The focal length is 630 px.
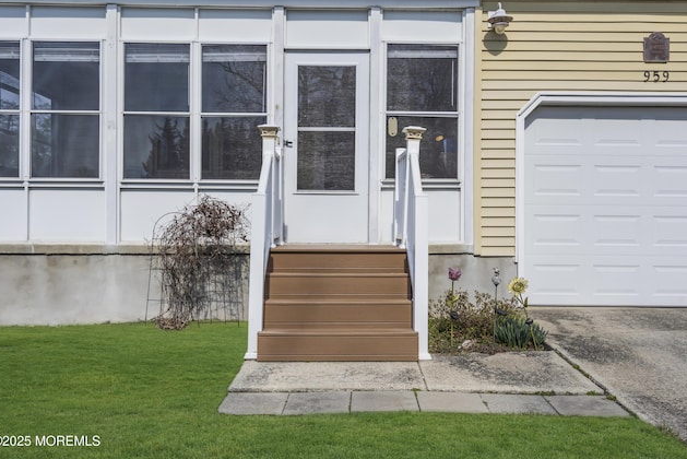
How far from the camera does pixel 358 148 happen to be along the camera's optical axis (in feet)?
23.7

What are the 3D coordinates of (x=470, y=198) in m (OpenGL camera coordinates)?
(1.45, 0.36, -7.17)

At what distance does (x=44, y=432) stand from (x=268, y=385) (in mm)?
1533

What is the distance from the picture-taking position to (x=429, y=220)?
7.23 meters

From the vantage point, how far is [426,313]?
538 cm

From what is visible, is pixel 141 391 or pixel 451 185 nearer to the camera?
pixel 141 391

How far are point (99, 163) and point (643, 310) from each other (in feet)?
21.0

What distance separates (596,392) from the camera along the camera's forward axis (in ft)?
14.5

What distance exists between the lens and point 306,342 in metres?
5.27

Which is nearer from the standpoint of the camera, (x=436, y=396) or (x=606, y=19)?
(x=436, y=396)

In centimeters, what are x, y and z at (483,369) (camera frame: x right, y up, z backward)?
(110, -111, -494)

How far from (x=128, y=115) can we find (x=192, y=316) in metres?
2.40

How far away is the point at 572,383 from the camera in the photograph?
4.61 m

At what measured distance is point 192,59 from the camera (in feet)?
23.4

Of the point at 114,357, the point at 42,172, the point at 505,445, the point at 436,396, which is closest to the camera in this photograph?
the point at 505,445

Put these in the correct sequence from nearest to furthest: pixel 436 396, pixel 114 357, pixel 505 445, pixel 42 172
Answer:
pixel 505 445, pixel 436 396, pixel 114 357, pixel 42 172

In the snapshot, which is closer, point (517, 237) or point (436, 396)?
point (436, 396)

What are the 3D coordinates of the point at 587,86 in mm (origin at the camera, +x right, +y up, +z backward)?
(2789, 1632, -7171)

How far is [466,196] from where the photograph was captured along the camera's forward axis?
7.17 metres

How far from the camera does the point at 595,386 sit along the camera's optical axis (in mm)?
4552

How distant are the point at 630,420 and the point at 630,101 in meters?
4.47

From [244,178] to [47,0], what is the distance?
117 inches

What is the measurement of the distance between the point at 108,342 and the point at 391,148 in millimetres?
3683
